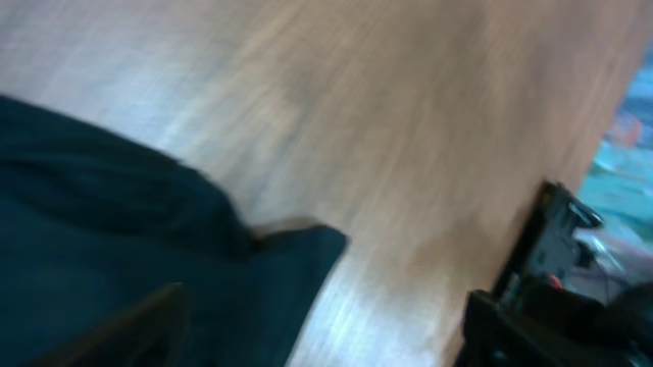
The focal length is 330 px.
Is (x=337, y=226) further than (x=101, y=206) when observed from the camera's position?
Yes

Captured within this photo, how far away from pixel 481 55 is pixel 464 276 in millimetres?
245

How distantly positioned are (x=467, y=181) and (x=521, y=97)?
13.1cm

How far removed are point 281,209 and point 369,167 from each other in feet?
0.305

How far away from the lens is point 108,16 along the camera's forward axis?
0.753 feet

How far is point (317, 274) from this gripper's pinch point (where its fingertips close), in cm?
20.1

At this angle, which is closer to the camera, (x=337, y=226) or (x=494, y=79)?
(x=337, y=226)

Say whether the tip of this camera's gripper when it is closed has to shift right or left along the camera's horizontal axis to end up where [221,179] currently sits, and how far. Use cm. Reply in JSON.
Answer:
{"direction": "left", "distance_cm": 8.3}

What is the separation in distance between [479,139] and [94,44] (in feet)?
1.180

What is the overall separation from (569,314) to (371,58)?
0.968 feet

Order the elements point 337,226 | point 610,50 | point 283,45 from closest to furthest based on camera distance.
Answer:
point 283,45
point 337,226
point 610,50

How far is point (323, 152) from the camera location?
11.61 inches

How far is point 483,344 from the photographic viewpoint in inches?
3.34

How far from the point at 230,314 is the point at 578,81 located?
19.63 inches

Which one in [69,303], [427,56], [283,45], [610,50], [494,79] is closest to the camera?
[69,303]

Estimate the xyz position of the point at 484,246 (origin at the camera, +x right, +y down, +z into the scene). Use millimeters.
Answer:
(176, 70, 372)

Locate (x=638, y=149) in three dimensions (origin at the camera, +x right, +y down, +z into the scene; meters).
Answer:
(0.765, -0.087, 0.809)

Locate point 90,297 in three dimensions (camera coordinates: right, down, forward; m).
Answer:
(-0.165, 0.079, 0.228)

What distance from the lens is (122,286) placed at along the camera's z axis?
23.5 centimetres

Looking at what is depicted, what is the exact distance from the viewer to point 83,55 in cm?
22.4

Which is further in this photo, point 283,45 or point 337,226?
point 337,226

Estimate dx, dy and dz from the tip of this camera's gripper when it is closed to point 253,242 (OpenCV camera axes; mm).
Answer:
(-60, 14, 178)

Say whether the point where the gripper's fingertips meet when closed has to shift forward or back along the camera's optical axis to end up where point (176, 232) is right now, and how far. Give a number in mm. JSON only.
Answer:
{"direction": "forward", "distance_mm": 151}

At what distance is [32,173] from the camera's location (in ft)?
0.698

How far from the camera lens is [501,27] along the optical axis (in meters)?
0.374

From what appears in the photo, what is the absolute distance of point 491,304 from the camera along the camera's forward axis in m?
0.083

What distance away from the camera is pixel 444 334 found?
353 millimetres
